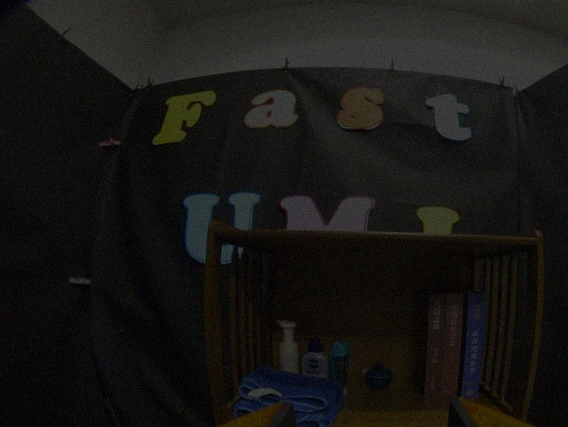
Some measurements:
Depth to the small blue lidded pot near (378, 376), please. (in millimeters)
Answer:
Around 607 mm.
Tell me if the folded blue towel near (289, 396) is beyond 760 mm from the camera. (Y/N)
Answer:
N.
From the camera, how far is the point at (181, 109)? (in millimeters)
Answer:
Around 1520 mm.
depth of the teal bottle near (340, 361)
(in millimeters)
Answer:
Around 621 mm.
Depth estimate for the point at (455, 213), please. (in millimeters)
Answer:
Around 1135 mm.
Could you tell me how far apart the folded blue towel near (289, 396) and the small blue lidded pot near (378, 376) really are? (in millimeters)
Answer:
Around 243 mm.
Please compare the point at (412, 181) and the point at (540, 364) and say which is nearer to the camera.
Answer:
The point at (540, 364).
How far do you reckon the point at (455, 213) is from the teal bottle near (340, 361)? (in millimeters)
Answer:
Around 837 mm.
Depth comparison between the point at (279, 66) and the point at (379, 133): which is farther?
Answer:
The point at (279, 66).
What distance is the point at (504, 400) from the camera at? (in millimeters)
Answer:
Around 431 mm.
